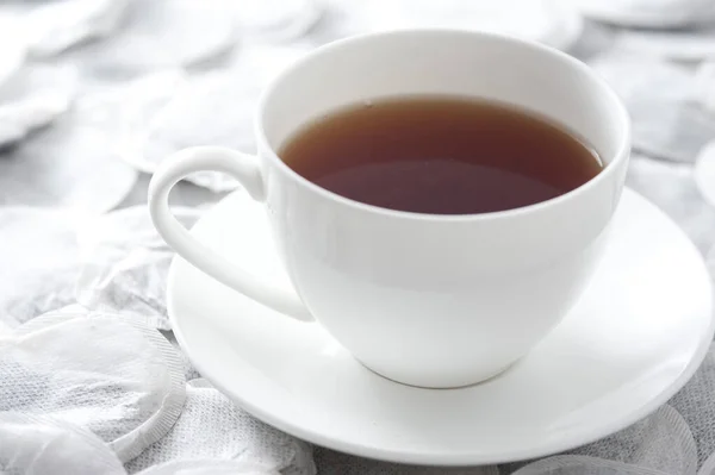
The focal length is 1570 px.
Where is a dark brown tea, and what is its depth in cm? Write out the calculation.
Location: (441, 156)
Opposite edges: (281, 151), (601, 166)
Span in pixels = √((601 − 281)² + (166 − 151)²) = 320 px
Physical span ≈ 8.6 cm
Distance = focal length × physical span / span in pixels = 1570 × 8.6 / 320 = 42.2 cm
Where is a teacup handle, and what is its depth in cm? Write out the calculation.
Location: (200, 250)
Opposite edges: (174, 154), (303, 320)
Span in pixels = √((303 − 174)² + (320 − 154)²) = 210 px
Physical span ≈ 5.3 cm
Distance = focal length × physical span / span in pixels = 1570 × 5.3 / 210 = 39.6 cm
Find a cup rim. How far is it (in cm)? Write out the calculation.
Location: (472, 217)
Opposite edges: (254, 124), (629, 131)
Span in pixels = √((629 − 254)² + (131 − 124)²) = 375 px
Physical span ≈ 8.9 cm
Distance = focal length × physical span / span in pixels = 1570 × 8.9 / 375 = 37.3 cm
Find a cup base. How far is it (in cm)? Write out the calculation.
Location: (441, 380)
Opposite edges: (355, 358), (515, 363)
Span in pixels = √((515 − 355)² + (363 − 358)²) = 160 px
Physical span ≈ 4.0 cm
Distance = focal length × physical span / span in pixels = 1570 × 4.0 / 160 = 39.2 cm
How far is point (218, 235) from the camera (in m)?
0.440
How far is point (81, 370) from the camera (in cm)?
41.0
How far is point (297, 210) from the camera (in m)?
0.371
